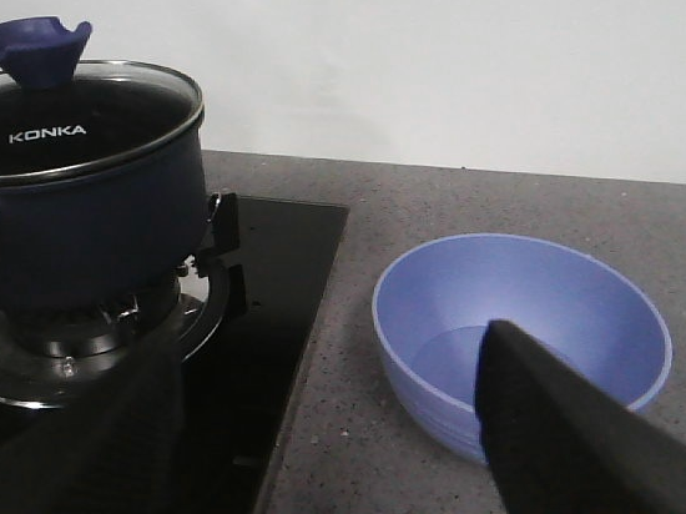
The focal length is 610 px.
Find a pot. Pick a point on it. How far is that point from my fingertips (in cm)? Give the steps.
Where the fingertips would meet: pixel (338, 367), depth: about 11.7 cm
Pot: pixel (69, 186), depth: about 29.6 cm
Ahead = object depth - fingertip depth = 29.6 - 11.7 = 17.9 cm
Right of the fingertips: about -12.9 cm
Down from the fingertips: about -3.9 cm
Total distance = sqrt(ahead^2 + right^2 + down^2) = sqrt(17.9^2 + (-12.9)^2 + (-3.9)^2) = 22.4 cm
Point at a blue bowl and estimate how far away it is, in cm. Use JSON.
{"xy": [439, 295], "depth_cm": 38.5}
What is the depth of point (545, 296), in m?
0.385
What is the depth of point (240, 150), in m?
0.660
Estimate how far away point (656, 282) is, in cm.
46.1
